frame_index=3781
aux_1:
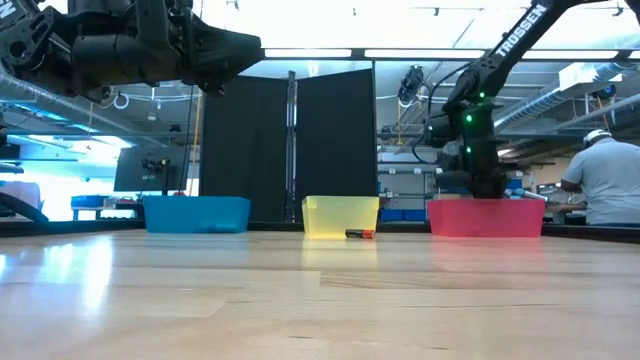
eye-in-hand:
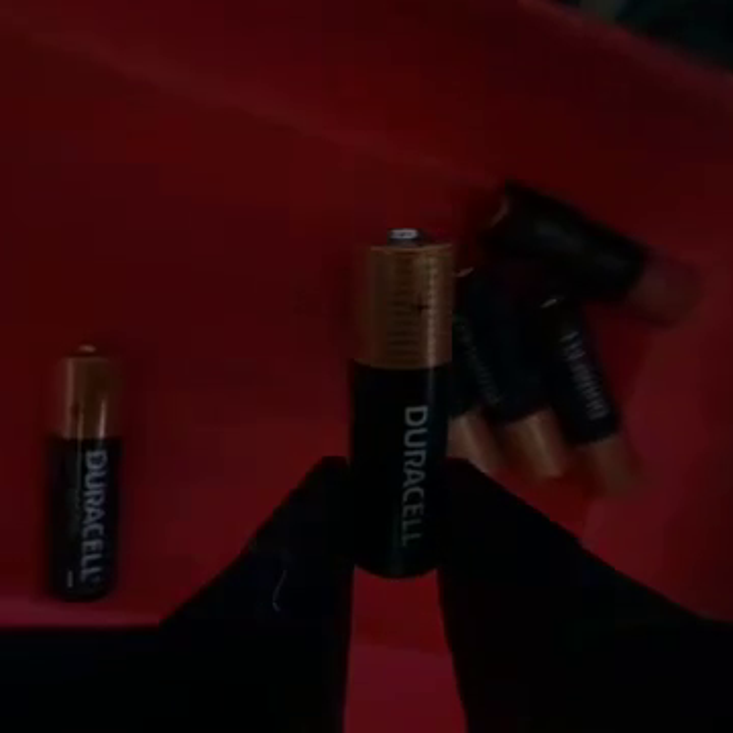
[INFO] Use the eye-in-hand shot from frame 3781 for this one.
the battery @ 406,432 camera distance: 0.093 metres
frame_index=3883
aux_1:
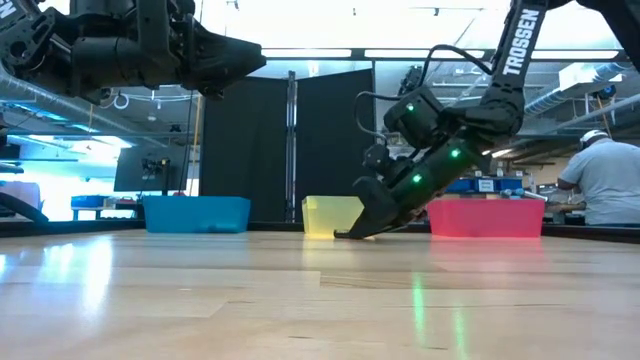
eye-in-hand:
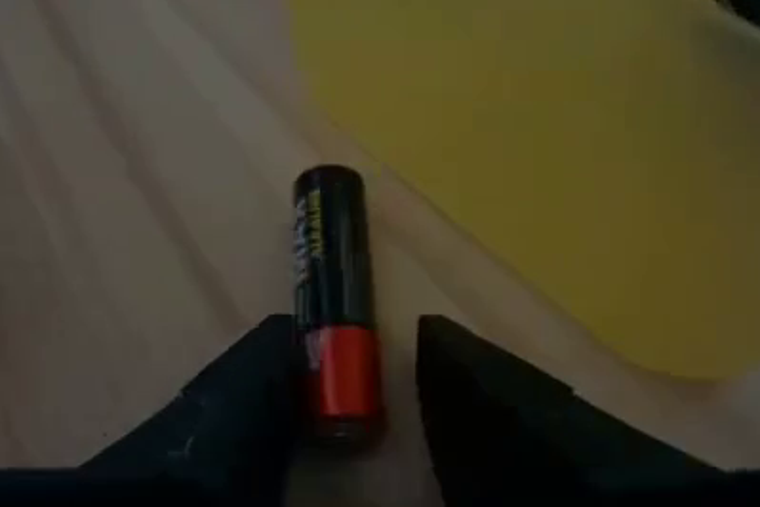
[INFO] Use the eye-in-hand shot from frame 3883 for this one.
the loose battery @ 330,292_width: 0.013 metres
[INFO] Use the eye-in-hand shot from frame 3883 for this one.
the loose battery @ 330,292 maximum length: 0.050 metres
